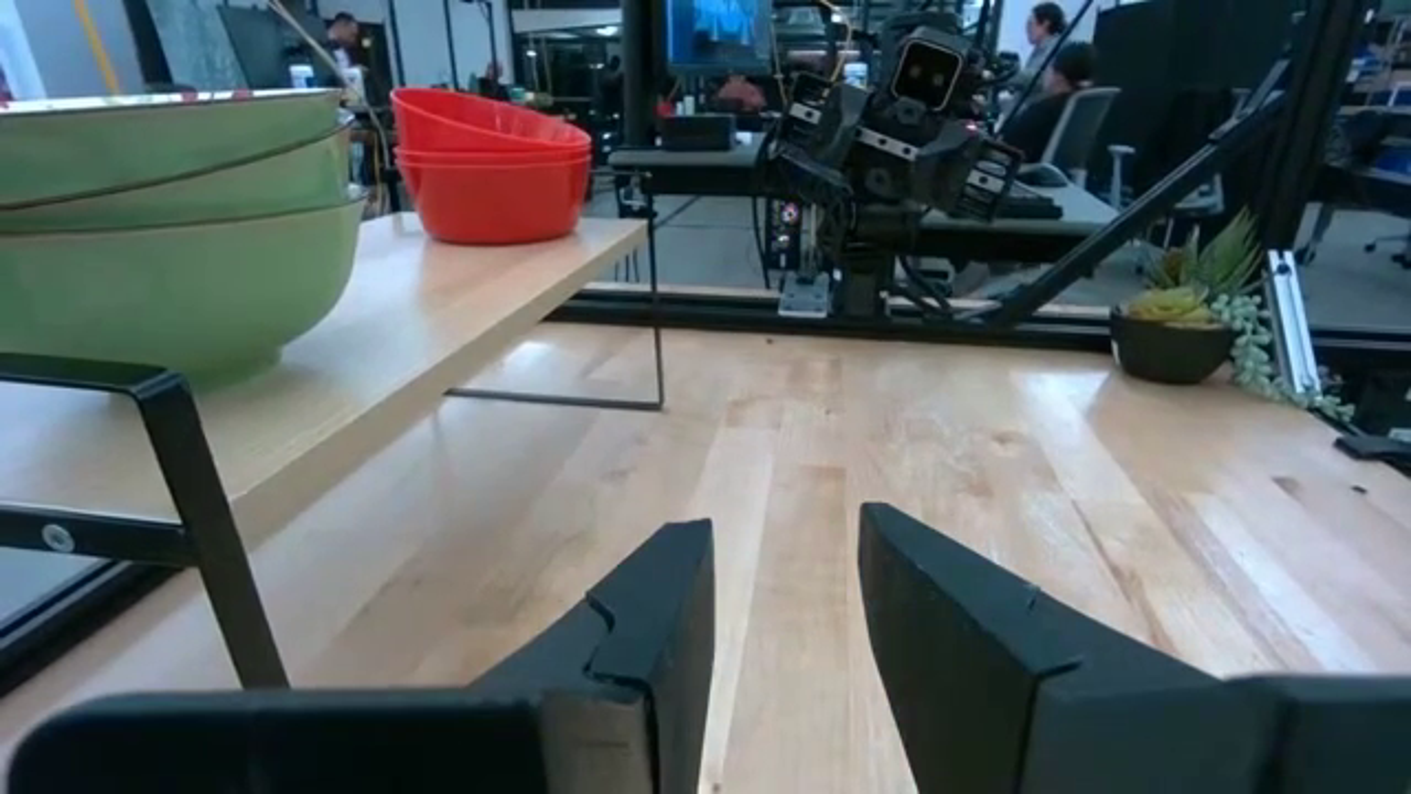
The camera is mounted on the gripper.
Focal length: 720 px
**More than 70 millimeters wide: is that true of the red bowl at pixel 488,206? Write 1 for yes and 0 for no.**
0

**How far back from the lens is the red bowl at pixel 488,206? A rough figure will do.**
40 centimeters from the camera.

